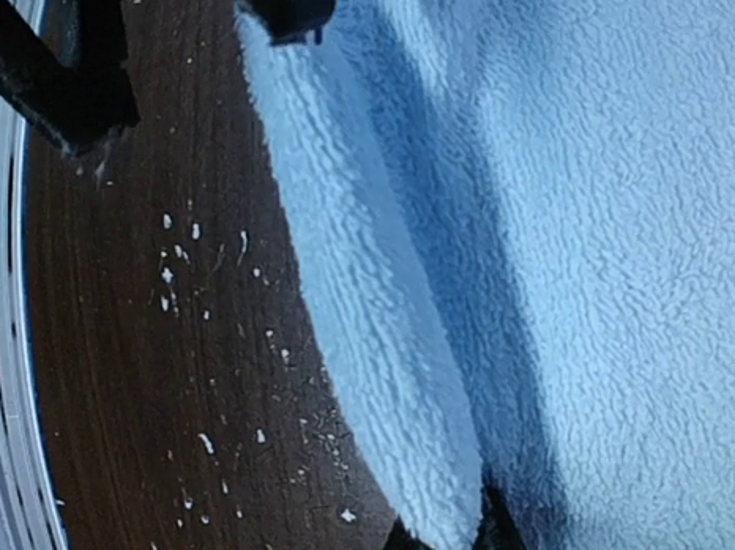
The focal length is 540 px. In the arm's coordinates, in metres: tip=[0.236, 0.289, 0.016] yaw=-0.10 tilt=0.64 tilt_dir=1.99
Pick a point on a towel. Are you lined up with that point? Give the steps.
Towel: pixel (604, 141)
Going straight down, the gripper lands at: (454, 511)
Error right in the image ≈ 0.030 m
Error up in the image ≈ 0.067 m
Image right, in the arm's axes = (cos(yaw), sin(yaw)) = (cos(-0.10), sin(-0.10)) = (0.995, -0.100)
Image up, in the arm's axes = (-sin(yaw), cos(yaw)) = (0.100, 0.995)
Move = error right × image right + error up × image up = 0.030 × (0.995, -0.100) + 0.067 × (0.100, 0.995) = (0.037, 0.064) m
New position = tip + move = (0.236, 0.289) + (0.037, 0.064) = (0.273, 0.353) m
Distance to move = √(0.037² + 0.064²) = 0.074 m
Lined up (within 0.02 m)? 0.074 ≥ 0.02, so no
